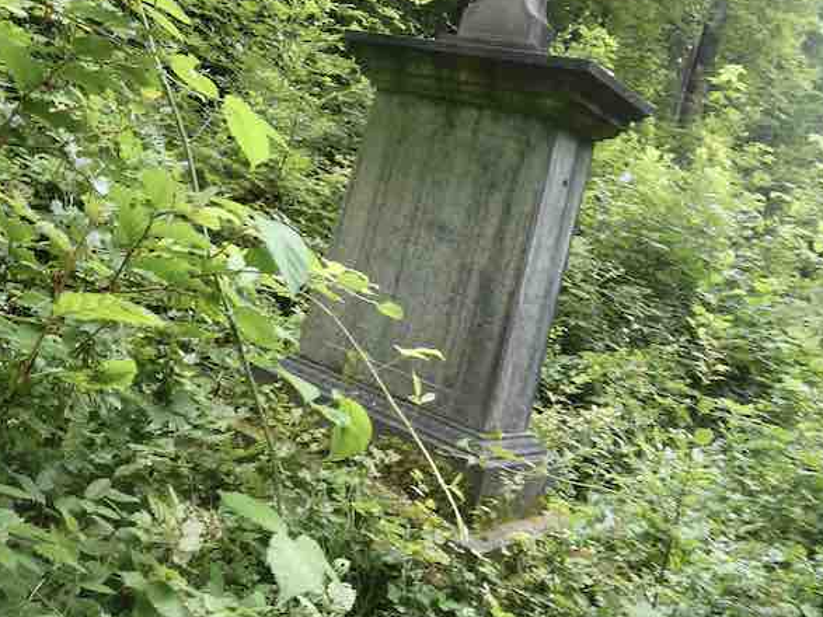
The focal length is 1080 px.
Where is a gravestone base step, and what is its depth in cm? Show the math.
Position in the image: (468, 449)
Edges: (290, 359), (543, 497)
Span in pixels = √((543 - 290)² + (497 - 359)²) = 288 px
Actual span ≈ 71.1 cm
Depth = focal length × actual span / span in pixels = 1080 × 71.1 / 288 = 266.6 cm
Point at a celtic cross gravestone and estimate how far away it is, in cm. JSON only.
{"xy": [488, 132], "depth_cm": 283.3}
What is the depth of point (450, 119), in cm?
290.5
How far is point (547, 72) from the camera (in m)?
2.671
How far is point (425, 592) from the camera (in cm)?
213.5
